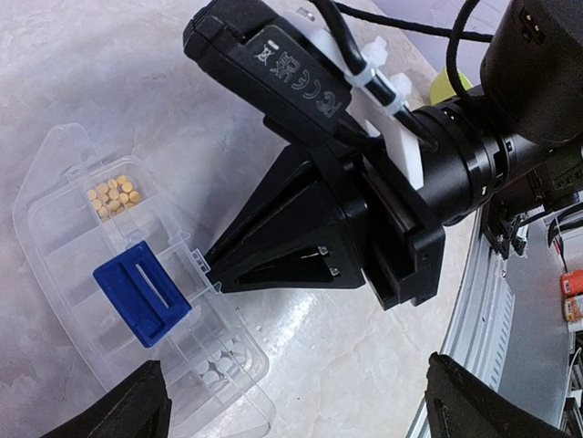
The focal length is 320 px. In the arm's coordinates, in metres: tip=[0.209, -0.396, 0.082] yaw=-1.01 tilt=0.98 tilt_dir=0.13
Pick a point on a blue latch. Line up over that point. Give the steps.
Blue latch: pixel (130, 285)
Going straight down, the gripper lands at: (219, 366)
Offset right in the picture ≈ -0.051 m
Offset up in the picture ≈ 0.030 m
Picture right, in the arm's axes = (cos(yaw), sin(yaw)) = (cos(-1.01), sin(-1.01)) = (0.532, -0.847)
Picture up, in the arm's axes = (-sin(yaw), cos(yaw)) = (0.847, 0.532)
Move = offset right × picture right + offset up × picture up = -0.051 × (0.532, -0.847) + 0.030 × (0.847, 0.532) = (-0.002, 0.059) m
Target = tip + move = (0.209, -0.396) + (-0.002, 0.059) = (0.207, -0.337) m
Length of the move = √((-0.002)² + 0.059²) = 0.059 m
Lined up to begin with (within 0.02 m)? 0.059 ≥ 0.02, so no
